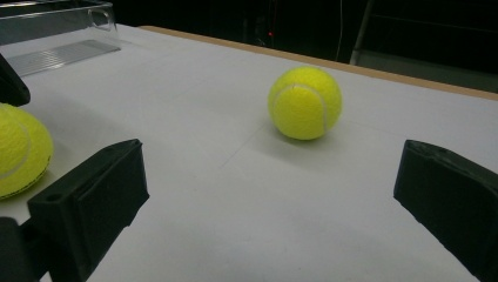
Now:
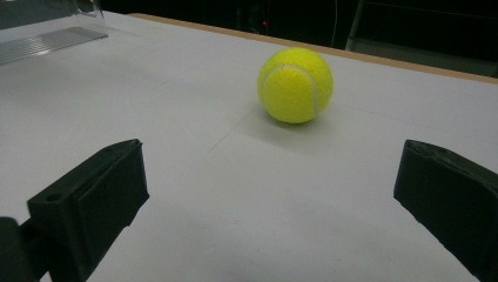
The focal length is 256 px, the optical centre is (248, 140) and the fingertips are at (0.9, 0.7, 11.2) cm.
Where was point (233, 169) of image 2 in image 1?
[244, 185]
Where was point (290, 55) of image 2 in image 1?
[301, 75]
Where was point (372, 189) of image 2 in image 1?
[380, 207]
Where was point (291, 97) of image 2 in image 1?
[302, 115]
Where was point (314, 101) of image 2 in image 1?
[323, 119]
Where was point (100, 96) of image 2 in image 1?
[114, 110]
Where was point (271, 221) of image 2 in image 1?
[282, 238]
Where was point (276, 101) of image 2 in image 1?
[287, 119]
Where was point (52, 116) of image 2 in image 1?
[69, 129]
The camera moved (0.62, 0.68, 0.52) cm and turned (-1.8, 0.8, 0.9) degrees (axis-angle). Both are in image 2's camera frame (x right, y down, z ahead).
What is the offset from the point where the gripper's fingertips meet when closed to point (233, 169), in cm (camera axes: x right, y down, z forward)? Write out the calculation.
Same point in image 1: (244, 185)
Lens distortion: small
Corrected for the turn = (244, 185) rotated by (1.8, -0.8, -0.9) degrees = (241, 177)
Shift in x = 241 − 233 = 8 px, too small to triangulate
Estimated depth ≈ 19.2 cm
Right of the camera = (x − centre x) × depth / focal length = (233 − 248) × 19.2 / 256 = -1.1 cm
Down from the camera = (y − centre y) × depth / focal length = (169 − 140) × 19.2 / 256 = 2.2 cm
From the fingertips = (right, down, depth) − fingertips = (-1.1, 2.2, 19.2) − (0.9, 0.7, 11.2) = (-2.0, 1.5, 8.0) cm
Between the fingers? no
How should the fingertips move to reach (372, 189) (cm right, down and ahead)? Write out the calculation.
Same point in image 1: (380, 207)
Lens distortion: small
Corrected for the turn = (380, 207) rotated by (1.8, -0.8, -0.9) degrees = (375, 196)
Shift in y = 196 − 189 = 7 px, too small to triangulate
Estimated depth ≈ 18.1 cm
Right of the camera = (x − centre x) × depth / focal length = (372 − 248) × 18.1 / 256 = 8.8 cm
Down from the camera = (y − centre y) × depth / focal length = (189 − 140) × 18.1 / 256 = 3.5 cm
From the fingertips = (right, down, depth) − fingertips = (8.8, 3.5, 18.1) − (0.9, 0.7, 11.2) = (7.9, 2.8, 6.9) cm
Between the fingers? no
